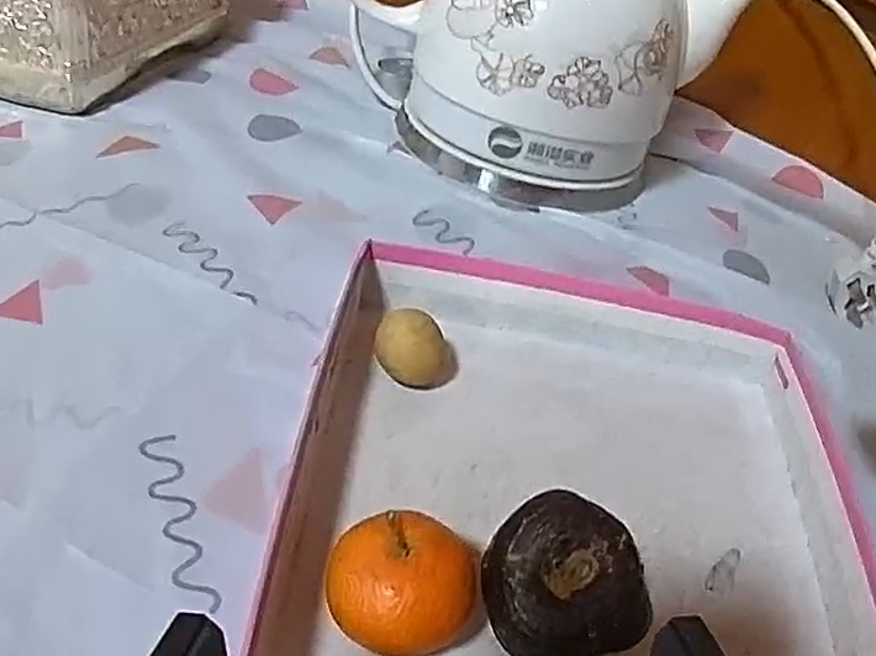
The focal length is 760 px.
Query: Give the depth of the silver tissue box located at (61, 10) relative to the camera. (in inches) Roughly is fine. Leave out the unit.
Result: 13
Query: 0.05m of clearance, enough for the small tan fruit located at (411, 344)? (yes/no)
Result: Yes
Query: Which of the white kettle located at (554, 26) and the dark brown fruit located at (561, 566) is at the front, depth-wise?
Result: dark brown fruit
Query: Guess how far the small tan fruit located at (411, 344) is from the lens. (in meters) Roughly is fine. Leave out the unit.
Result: 0.26
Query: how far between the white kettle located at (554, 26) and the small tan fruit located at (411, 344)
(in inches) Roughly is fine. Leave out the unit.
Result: 7
